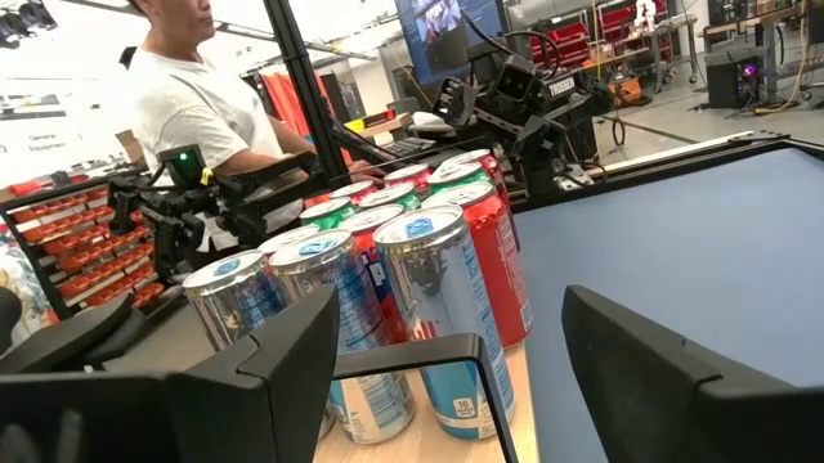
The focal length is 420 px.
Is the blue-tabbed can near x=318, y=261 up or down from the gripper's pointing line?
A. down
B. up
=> A
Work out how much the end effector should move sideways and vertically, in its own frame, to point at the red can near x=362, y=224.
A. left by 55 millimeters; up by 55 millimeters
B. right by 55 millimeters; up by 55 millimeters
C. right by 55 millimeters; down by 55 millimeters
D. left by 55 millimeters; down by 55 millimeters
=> D
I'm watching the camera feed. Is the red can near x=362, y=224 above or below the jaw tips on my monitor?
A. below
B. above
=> B
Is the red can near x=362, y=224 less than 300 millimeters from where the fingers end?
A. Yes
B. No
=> A
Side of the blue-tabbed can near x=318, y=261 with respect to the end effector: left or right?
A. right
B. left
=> B
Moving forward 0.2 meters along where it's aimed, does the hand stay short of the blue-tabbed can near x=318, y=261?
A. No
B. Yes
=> A
